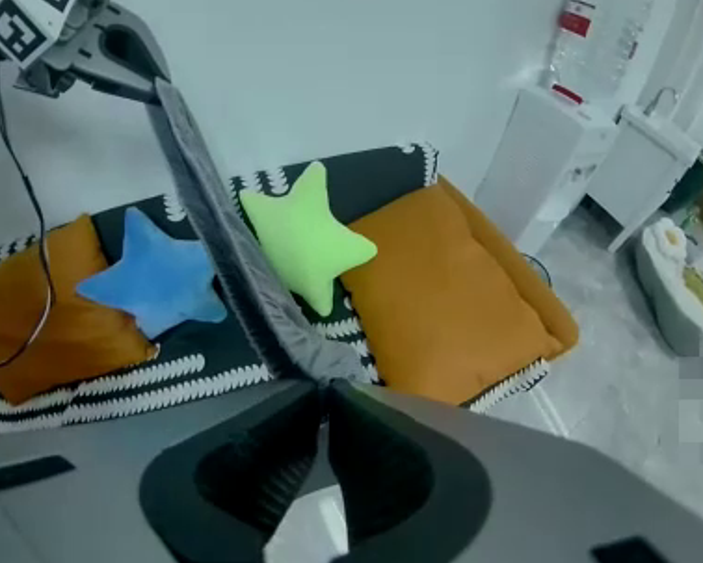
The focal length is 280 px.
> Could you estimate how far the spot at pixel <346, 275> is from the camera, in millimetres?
Maybe 735 millimetres.
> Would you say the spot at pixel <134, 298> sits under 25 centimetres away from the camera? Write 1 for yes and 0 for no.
0
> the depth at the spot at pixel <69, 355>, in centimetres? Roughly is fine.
Around 51 centimetres.
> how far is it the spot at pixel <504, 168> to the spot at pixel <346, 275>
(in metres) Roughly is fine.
About 0.82 metres, straight-line.
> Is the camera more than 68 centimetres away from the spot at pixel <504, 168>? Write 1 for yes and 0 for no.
1
